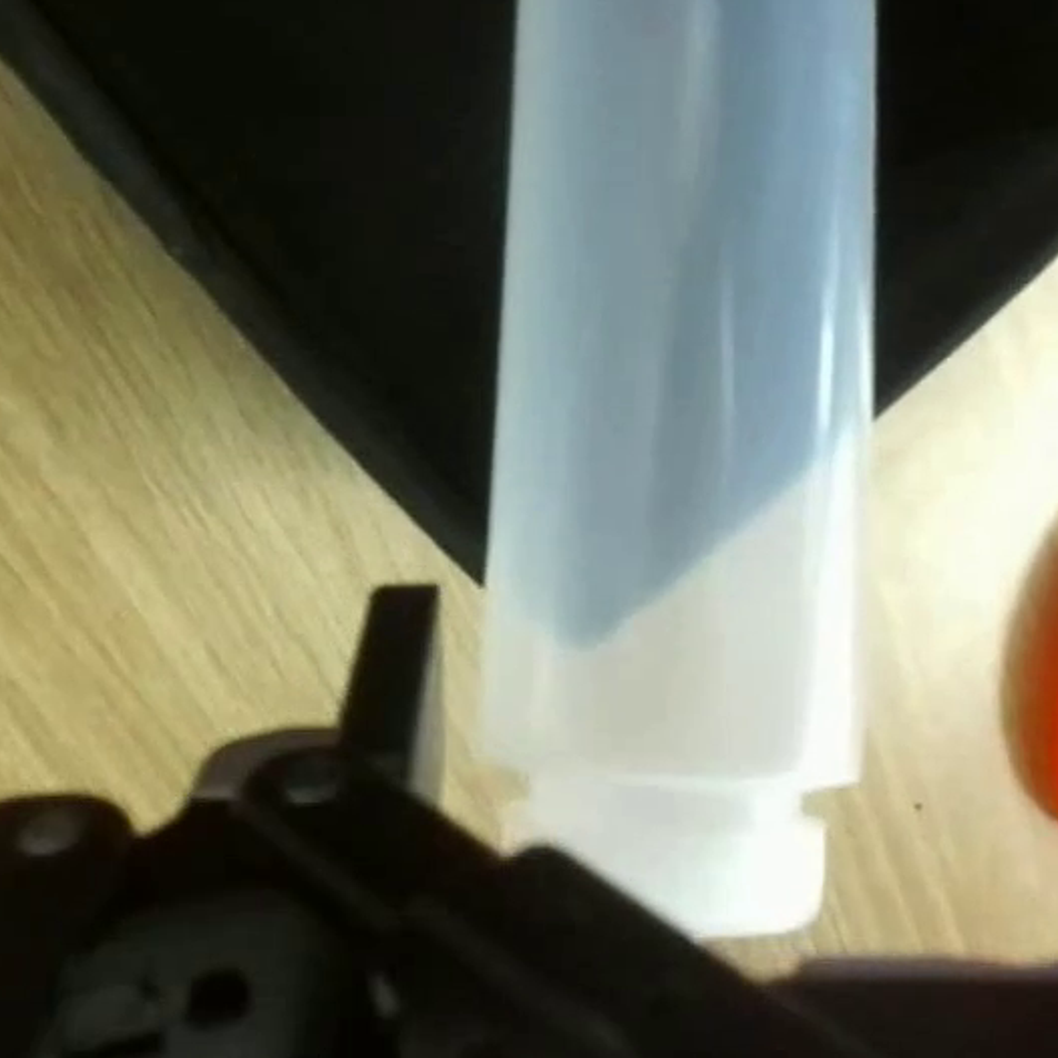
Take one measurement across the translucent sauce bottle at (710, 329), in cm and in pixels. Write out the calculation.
Real span ≈ 4.6 cm
Endpoints: (504, 323), (869, 335)
Span in pixels = √((869 - 504)² + (335 - 323)²) = 365 px
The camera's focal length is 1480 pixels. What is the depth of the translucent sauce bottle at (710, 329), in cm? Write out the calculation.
Distance = focal length × real span / span in pixels = 1480 × 4.6 / 365 = 18.7 cm
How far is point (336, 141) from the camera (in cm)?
23.7
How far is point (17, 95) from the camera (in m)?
0.22
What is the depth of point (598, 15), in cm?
18.1
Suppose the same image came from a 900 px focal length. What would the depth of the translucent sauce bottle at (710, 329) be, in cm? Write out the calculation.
Distance = focal length × real span / span in pixels = 900 × 4.6 / 365 = 11.3 cm
